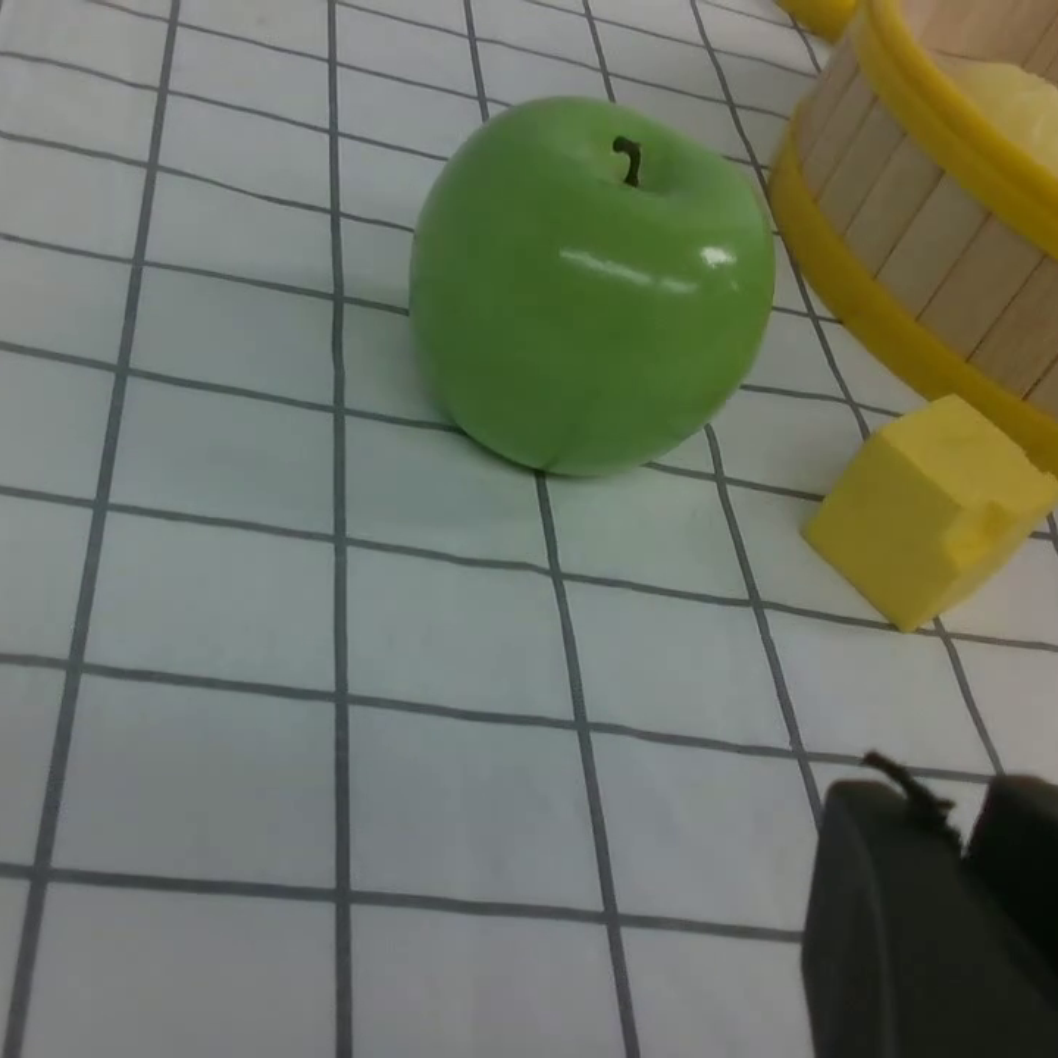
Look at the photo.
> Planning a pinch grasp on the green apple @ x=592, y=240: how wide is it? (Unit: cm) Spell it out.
Eight centimetres
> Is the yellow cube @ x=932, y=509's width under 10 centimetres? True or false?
True
